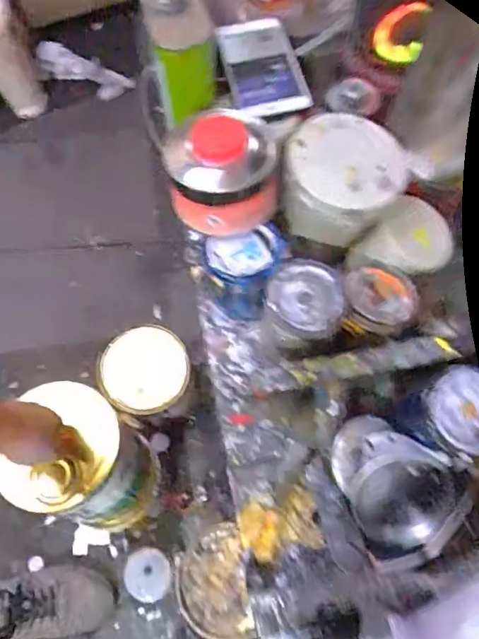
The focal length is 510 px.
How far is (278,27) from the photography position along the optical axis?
0.600 m

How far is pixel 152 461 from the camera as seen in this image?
86.9 cm

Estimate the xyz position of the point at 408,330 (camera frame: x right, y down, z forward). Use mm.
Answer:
(158, 10, 478)

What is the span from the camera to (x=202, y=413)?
1082mm

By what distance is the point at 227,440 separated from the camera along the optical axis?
0.517 meters

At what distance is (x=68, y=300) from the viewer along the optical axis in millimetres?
1226

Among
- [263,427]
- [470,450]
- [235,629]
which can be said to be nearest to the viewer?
[470,450]

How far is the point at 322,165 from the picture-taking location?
483 millimetres

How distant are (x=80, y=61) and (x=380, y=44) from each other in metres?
1.195

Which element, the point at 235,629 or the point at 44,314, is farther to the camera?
the point at 44,314

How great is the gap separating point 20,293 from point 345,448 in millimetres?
1037

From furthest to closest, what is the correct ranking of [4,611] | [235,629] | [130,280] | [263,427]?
[130,280] > [4,611] > [235,629] > [263,427]

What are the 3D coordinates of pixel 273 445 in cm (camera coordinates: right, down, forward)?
(3.3, 12.5, 50.7)

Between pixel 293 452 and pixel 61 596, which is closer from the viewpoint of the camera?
pixel 293 452

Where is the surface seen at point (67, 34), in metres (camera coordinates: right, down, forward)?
(-0.518, -0.858, 1.545)

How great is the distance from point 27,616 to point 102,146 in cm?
110.7

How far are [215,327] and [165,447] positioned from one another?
58.7cm

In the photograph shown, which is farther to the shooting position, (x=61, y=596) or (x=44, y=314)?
(x=44, y=314)

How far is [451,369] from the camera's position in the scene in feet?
1.436

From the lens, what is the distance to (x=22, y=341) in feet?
4.163

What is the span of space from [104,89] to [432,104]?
47.79 inches

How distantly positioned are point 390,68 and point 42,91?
1.328 metres

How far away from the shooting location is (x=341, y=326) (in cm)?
48.0
